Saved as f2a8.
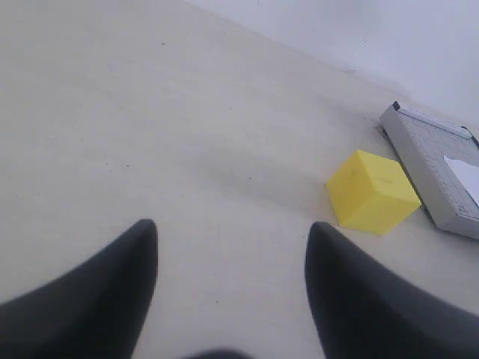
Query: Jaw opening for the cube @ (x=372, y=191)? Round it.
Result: 9 centimeters wide.
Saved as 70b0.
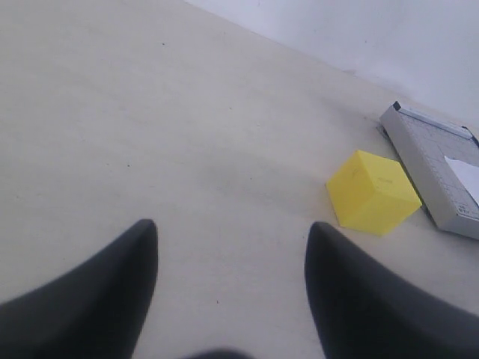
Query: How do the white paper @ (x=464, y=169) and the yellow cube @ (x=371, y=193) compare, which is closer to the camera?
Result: The yellow cube is in front.
